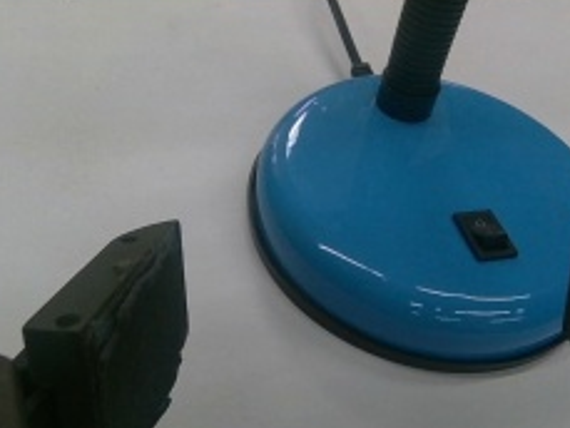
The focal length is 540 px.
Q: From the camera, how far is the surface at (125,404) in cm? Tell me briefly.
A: Depth: 7.3 centimeters.
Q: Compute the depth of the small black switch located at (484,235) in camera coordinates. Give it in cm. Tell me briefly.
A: Roughly 17.9 centimeters from the viewpoint.
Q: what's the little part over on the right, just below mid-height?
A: A black rocker switch
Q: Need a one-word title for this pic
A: Lamp
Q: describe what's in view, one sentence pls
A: A blue round lamp base with a black flexible neck, a rocker switch and a cord sits on a white surface, with a dark gripper finger at lower left.
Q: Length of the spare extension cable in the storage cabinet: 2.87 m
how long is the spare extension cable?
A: 2.87 m
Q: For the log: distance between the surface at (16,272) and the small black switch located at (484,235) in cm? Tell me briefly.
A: Close to 15.9 centimeters.
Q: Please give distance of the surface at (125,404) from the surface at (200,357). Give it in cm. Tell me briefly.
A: It's about 10.0 centimeters.
